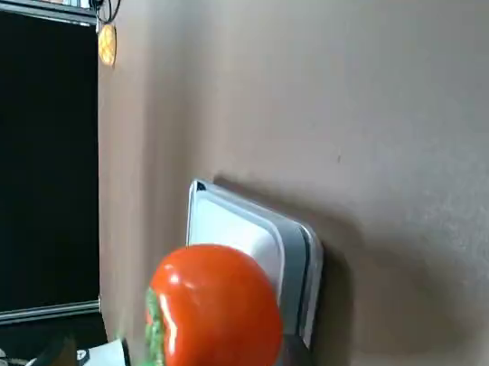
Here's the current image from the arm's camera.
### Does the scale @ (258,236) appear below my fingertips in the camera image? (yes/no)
no

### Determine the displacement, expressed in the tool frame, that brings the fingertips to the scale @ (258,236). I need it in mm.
right: 44 millimetres; up: 34 millimetres; forward: 66 millimetres

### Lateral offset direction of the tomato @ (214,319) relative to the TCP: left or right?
right

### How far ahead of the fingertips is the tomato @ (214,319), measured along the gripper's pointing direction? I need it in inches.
0.3 inches

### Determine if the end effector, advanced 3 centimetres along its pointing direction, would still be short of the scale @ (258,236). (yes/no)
yes

